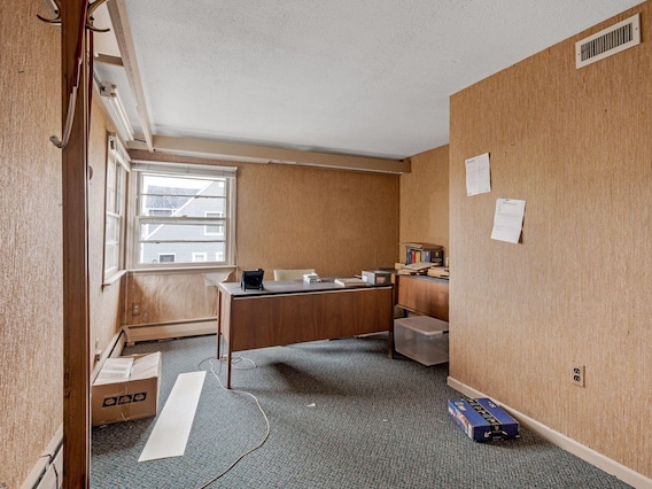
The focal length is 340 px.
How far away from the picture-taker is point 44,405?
167 cm

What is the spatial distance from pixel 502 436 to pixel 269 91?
2.99 m

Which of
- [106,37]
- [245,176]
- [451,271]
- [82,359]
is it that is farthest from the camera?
[245,176]

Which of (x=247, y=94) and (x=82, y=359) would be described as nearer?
(x=82, y=359)

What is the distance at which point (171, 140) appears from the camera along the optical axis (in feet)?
13.2

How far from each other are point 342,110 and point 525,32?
164cm

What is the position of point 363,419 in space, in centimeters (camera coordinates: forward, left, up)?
(233, -26, -119)

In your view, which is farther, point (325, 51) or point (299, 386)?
point (299, 386)

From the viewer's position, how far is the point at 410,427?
87.2 inches

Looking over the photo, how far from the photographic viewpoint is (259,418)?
7.79 feet

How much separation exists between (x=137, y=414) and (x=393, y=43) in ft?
9.59

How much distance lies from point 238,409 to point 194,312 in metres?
2.24

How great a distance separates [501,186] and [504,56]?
2.76ft

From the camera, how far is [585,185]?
1860 millimetres

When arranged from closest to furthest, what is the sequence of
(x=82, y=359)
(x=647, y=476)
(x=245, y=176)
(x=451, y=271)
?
(x=82, y=359)
(x=647, y=476)
(x=451, y=271)
(x=245, y=176)

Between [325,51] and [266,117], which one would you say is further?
[266,117]

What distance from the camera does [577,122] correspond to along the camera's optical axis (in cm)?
190

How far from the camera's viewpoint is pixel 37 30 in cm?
152

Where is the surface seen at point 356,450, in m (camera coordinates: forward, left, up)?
(1.99, -0.18, -1.20)

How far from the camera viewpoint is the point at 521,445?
1998mm

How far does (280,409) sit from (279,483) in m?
0.77

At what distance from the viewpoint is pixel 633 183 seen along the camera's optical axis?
166 cm

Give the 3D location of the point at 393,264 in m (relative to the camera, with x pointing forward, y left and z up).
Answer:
(5.54, -1.10, -0.33)
